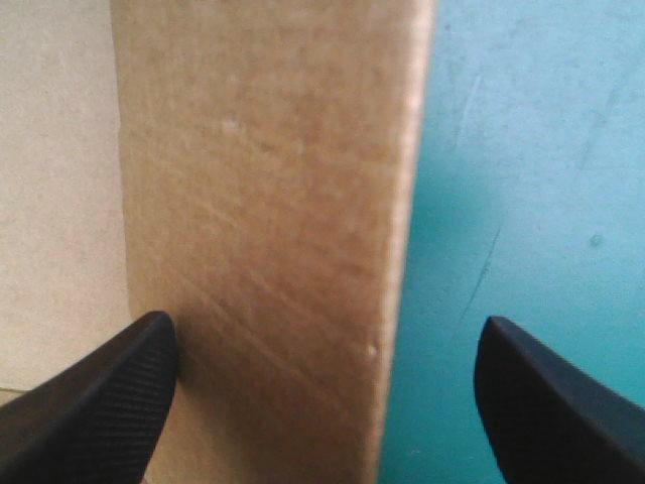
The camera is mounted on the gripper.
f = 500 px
Aiming the tool tip at the teal-green tabletop cover located at 524,151 without moving forward requires 6.4 centimeters right and 3.6 centimeters up.
The remaining forward travel before the fingers are even with the teal-green tabletop cover located at 524,151 is 5.7 centimeters.
